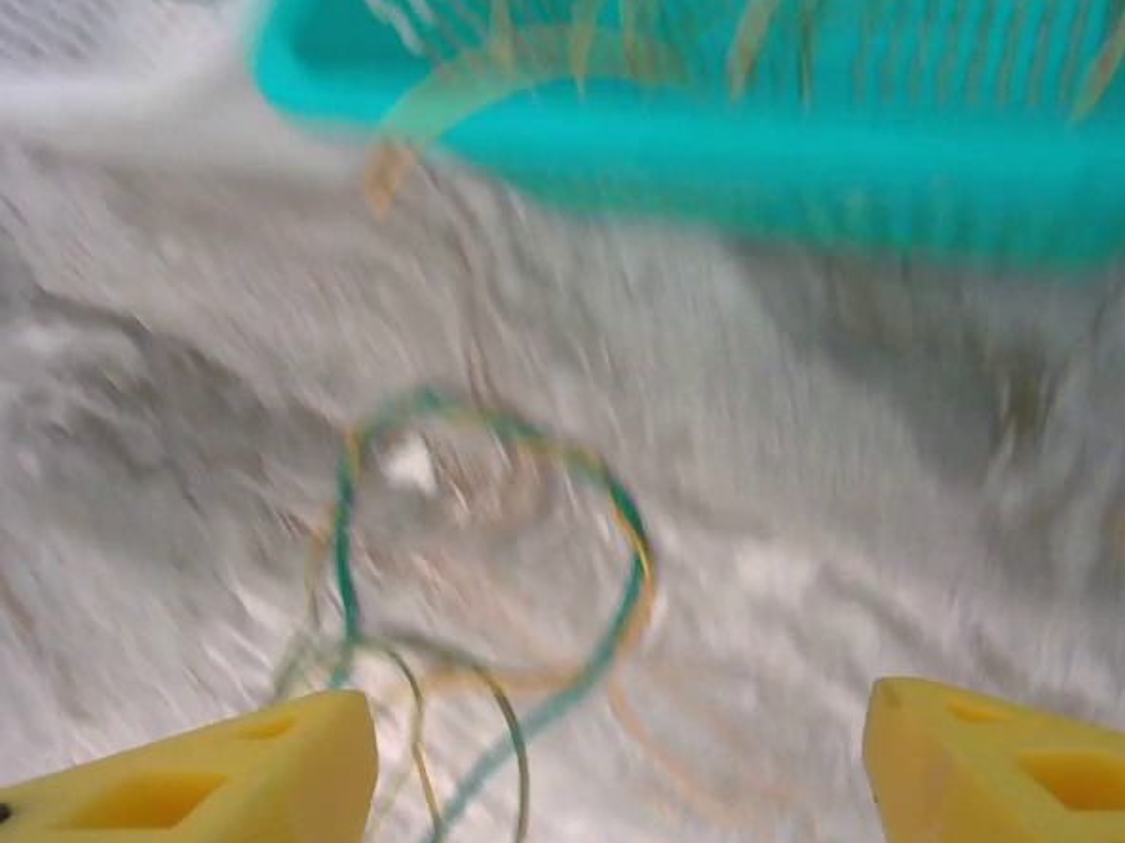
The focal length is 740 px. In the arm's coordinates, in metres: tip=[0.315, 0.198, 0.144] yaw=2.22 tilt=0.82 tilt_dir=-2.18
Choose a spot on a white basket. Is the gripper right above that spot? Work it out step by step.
White basket: pixel (145, 54)
Going straight down, the gripper lands at: (765, 701)
Gap right in the image ≈ -0.283 m
Gap up in the image ≈ 0.317 m
Image right, in the arm's axes = (cos(yaw), sin(yaw)) = (cos(2.22), sin(2.22)) = (-0.605, 0.797)
Image up, in the arm's axes = (-sin(yaw), cos(yaw)) = (-0.797, -0.605)
Move = gap right * image right + gap up * image up = -0.283 * (-0.605, 0.797) + 0.317 * (-0.797, -0.605) = (-0.081, -0.417) m
Target = tip + move = (0.315, 0.198) + (-0.081, -0.417) = (0.234, -0.219) m
Distance to move = sqrt((-0.081)^2 + (-0.417)^2) = 0.425 m
Lined up (within 0.02 m)? 0.425 >= 0.02, so no
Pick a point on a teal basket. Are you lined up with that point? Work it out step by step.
Teal basket: pixel (956, 143)
Going straight down, the gripper lands at: (765, 701)
Gap right in the image ≈ 0.056 m
Gap up in the image ≈ 0.090 m
Image right, in the arm's axes = (cos(yaw), sin(yaw)) = (cos(2.22), sin(2.22)) = (-0.605, 0.797)
Image up, in the arm's axes = (-sin(yaw), cos(yaw)) = (-0.797, -0.605)
Move = gap right * image right + gap up * image up = 0.056 * (-0.605, 0.797) + 0.090 * (-0.797, -0.605) = (-0.106, -0.010) m
Target = tip + move = (0.315, 0.198) + (-0.106, -0.010) = (0.209, 0.188) m
Distance to move = sqrt((-0.106)^2 + (-0.010)^2) = 0.106 m
Lined up (within 0.02 m)? 0.106 >= 0.02, so no
